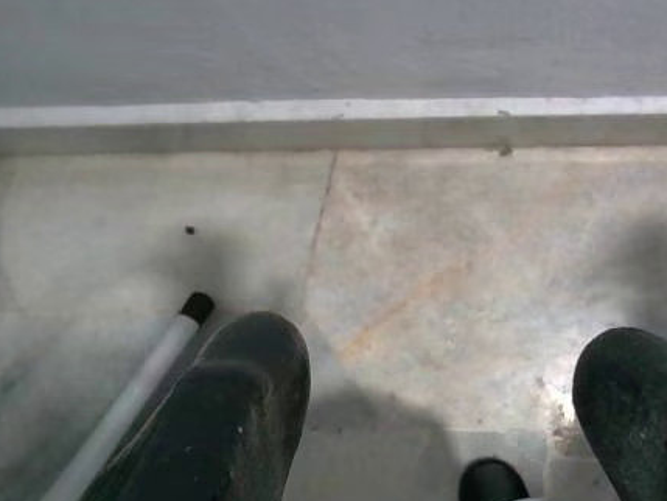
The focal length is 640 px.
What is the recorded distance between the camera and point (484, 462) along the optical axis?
1.980 feet

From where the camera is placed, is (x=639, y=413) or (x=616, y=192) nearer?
(x=639, y=413)

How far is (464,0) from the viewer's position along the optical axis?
42.8 centimetres

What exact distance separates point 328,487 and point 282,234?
265 millimetres

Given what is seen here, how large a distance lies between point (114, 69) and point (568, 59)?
1.196 ft

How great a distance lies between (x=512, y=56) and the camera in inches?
19.31

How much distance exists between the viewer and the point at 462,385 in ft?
2.04

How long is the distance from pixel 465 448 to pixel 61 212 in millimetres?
502

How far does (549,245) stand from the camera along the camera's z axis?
630 mm

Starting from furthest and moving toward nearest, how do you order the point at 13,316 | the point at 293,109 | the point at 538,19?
the point at 13,316, the point at 293,109, the point at 538,19

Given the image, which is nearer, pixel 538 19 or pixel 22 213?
pixel 538 19

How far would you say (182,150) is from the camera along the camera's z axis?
70.0 centimetres

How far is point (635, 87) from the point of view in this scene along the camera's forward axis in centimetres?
52.6

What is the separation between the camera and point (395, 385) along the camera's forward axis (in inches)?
25.01

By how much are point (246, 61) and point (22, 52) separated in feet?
0.56

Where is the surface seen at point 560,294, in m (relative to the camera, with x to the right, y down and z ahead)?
(0.229, 0.045, 0.620)

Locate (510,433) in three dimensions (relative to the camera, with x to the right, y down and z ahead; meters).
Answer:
(0.176, 0.182, 0.607)

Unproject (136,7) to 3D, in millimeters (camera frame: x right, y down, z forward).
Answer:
(-132, -164, 460)

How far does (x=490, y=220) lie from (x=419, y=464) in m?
0.26

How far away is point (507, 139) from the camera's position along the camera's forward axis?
62.8cm

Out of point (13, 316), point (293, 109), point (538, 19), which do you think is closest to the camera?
point (538, 19)

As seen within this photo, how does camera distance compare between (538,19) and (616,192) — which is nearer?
(538,19)

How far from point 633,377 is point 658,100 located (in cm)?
54.4
